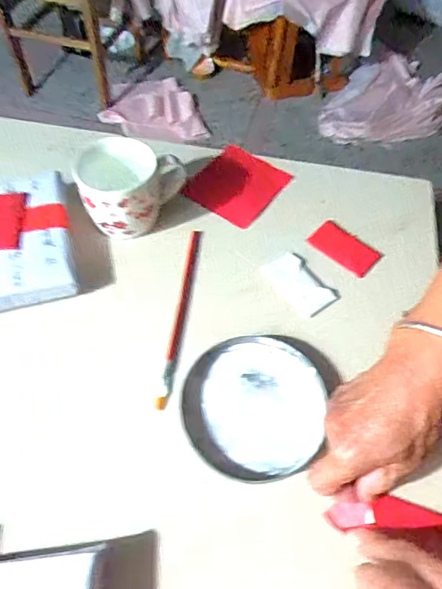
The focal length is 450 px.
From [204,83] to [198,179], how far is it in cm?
143.5

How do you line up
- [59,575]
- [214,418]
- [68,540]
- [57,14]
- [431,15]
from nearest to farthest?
[59,575]
[68,540]
[214,418]
[57,14]
[431,15]

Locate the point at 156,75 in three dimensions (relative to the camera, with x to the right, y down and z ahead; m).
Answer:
(-0.254, -0.867, 1.763)

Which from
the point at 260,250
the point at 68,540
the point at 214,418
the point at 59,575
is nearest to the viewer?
the point at 59,575

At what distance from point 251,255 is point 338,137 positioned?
4.112 ft

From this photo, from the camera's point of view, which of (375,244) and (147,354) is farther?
(375,244)

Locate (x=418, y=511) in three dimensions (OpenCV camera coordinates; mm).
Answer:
(162, 178, 367)

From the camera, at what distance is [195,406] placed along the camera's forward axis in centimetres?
40.6

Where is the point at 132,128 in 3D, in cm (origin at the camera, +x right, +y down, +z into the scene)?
(-31.8, -59.9, 160.5)

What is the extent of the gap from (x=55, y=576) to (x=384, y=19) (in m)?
1.90

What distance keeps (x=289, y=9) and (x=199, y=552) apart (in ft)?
5.52

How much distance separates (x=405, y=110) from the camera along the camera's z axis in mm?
1620

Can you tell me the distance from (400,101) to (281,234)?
4.713 feet

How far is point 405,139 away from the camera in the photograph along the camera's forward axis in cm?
160.6

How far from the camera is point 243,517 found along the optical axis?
0.36 meters

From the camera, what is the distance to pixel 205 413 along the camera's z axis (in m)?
0.40

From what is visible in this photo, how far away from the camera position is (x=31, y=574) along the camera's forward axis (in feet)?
1.01

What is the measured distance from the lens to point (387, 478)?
13.23 inches

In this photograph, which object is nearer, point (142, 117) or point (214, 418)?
point (214, 418)

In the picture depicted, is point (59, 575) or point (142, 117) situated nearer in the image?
point (59, 575)

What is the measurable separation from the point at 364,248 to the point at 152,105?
1452 millimetres

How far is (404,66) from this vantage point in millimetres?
1764

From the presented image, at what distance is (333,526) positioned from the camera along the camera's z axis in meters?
0.36
